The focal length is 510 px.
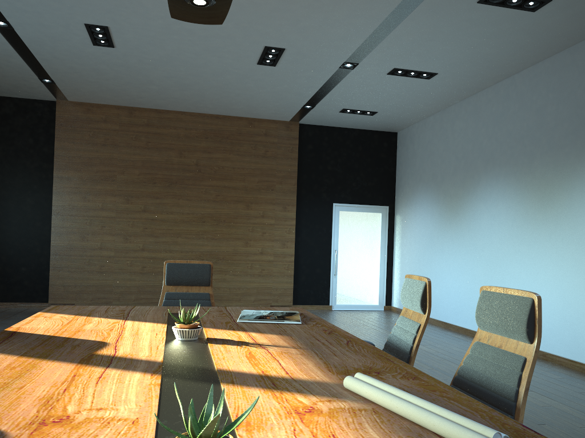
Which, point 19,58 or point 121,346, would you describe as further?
point 19,58

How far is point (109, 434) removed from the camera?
1.23 meters

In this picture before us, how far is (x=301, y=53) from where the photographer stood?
253 inches

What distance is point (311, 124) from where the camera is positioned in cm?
1011

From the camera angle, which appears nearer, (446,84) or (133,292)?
(446,84)

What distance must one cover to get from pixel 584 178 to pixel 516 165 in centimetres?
122

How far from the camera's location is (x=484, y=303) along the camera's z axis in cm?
230

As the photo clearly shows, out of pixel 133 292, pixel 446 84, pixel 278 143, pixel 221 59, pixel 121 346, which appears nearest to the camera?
pixel 121 346

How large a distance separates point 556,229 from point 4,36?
7.09 meters

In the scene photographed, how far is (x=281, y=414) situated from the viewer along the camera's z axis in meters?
1.42

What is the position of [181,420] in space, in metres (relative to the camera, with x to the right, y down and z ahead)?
(-0.30, 0.48, 1.36)

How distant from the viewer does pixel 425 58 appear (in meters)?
6.42

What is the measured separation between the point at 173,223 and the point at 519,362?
8.07 m

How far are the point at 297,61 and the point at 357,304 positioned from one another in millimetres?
5344

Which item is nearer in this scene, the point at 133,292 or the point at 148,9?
the point at 148,9

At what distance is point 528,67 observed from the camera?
6610 mm

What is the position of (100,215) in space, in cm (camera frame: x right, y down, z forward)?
(-346, -48, 913)

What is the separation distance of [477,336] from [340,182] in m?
8.05

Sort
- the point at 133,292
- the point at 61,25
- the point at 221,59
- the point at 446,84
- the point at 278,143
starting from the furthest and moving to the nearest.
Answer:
the point at 278,143 > the point at 133,292 > the point at 446,84 > the point at 221,59 > the point at 61,25

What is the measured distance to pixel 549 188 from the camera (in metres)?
6.16

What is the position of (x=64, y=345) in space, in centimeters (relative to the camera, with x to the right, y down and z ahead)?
(-100, 45, 222)

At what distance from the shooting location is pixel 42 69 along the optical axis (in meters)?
7.37

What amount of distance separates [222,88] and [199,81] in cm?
45
